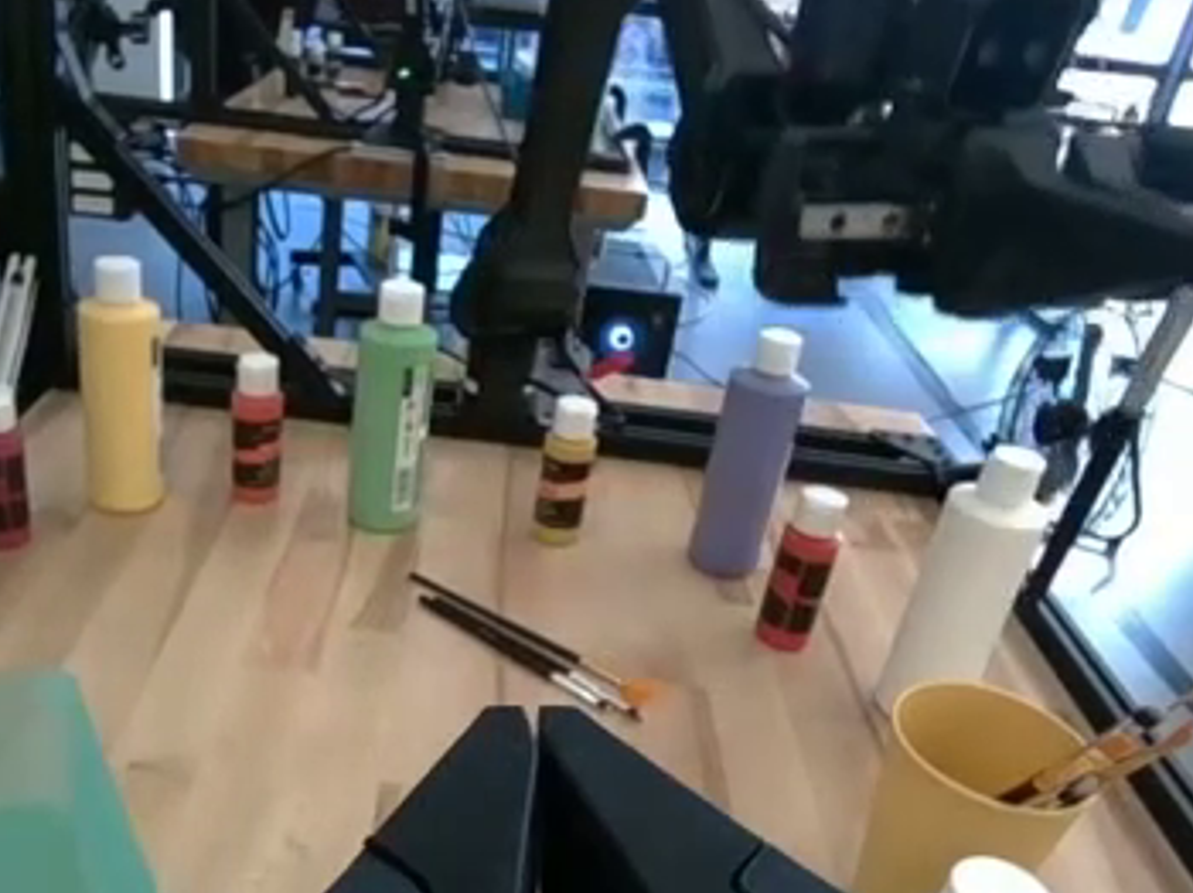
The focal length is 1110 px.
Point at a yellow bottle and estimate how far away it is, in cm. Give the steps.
Pixel: (121, 322)
Opposite edges: (115, 256), (125, 512)
Apparent size = √((125 - 115)² + (512 - 256)²) = 256 px
True size ≈ 16.2 cm
Distance = focal length · true size / apparent size = 1110 · 16.2 / 256 = 70.2 cm
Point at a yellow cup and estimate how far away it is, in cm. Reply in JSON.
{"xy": [983, 737], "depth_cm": 47.6}
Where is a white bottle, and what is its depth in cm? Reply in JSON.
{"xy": [983, 547], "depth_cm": 56.2}
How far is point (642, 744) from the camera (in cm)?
58.8
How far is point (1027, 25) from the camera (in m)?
0.365
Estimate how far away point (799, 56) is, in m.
0.446
